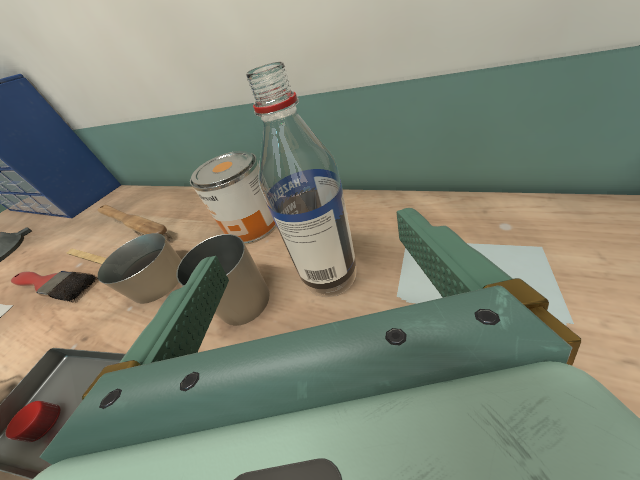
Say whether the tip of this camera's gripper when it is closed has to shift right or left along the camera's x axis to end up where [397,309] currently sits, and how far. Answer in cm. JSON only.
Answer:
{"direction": "right", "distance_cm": 2.7}

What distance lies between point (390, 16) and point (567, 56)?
0.631ft

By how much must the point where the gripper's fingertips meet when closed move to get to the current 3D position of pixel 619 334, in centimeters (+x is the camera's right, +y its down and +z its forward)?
(27.5, 8.0, 6.8)

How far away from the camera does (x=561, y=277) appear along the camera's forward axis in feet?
0.879

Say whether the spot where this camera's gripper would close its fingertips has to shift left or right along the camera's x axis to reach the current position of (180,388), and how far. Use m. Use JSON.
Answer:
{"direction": "left", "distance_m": 0.026}

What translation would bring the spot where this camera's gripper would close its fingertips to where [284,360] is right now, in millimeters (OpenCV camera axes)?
(-1, 24, -94)

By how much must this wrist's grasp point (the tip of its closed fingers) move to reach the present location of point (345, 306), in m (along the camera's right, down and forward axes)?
(0.038, 0.077, 0.148)

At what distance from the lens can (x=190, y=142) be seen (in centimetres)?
53.7

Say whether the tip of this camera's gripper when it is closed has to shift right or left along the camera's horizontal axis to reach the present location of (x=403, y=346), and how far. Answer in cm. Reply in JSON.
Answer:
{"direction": "right", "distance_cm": 2.5}

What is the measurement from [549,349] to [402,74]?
368 mm

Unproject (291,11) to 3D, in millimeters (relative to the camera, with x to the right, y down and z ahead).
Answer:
(-36, -291, 314)

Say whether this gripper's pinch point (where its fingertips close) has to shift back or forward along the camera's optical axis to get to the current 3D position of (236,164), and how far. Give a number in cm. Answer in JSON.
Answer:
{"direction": "forward", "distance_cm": 22.6}

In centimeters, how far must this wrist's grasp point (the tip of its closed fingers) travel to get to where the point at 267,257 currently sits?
25.2

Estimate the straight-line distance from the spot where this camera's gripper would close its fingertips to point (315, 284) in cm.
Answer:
14.9

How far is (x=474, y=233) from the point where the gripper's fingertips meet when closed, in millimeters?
285

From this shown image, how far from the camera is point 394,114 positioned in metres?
0.356

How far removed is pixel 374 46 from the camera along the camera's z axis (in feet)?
1.018

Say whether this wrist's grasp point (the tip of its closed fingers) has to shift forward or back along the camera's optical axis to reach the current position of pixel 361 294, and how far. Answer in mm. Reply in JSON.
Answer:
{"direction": "forward", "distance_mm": 155}

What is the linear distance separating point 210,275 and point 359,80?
0.337m

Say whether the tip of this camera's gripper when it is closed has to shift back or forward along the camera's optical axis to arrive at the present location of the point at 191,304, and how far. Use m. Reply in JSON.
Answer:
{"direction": "back", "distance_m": 0.037}
